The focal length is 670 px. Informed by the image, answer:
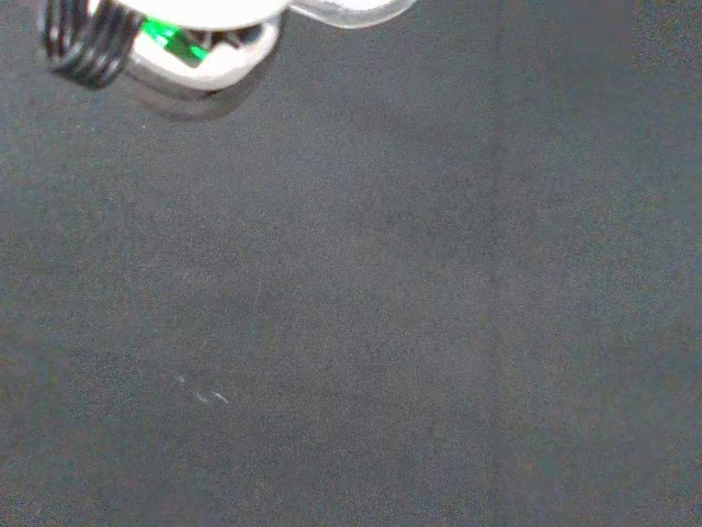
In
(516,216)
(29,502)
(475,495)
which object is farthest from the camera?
(516,216)

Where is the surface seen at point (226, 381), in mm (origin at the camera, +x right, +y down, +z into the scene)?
(-44, 41, 234)

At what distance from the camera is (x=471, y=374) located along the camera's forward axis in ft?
0.828

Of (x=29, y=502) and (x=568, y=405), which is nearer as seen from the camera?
(x=29, y=502)

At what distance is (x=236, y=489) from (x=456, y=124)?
0.195m

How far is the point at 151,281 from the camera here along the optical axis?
0.815ft

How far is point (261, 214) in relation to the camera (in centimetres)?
27.3

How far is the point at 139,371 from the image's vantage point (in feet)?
0.755

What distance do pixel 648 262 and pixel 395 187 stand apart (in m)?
0.116

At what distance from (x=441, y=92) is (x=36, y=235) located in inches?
7.64

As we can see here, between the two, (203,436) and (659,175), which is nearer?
(203,436)

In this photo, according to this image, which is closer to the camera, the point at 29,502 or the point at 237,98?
the point at 29,502

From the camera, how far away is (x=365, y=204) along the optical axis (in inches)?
11.26

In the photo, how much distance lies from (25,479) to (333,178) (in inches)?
6.35

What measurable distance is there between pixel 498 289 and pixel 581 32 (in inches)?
7.29

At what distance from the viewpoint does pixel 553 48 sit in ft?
1.195

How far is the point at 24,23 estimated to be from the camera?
304 mm

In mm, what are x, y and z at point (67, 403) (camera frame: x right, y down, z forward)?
(-93, 45, 220)

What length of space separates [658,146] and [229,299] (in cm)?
22.9

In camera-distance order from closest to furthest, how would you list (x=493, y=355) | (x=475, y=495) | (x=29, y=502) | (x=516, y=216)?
1. (x=29, y=502)
2. (x=475, y=495)
3. (x=493, y=355)
4. (x=516, y=216)

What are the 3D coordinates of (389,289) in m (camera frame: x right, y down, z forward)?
(0.014, 0.010, 0.266)

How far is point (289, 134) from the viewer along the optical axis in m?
0.298

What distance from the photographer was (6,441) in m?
0.211
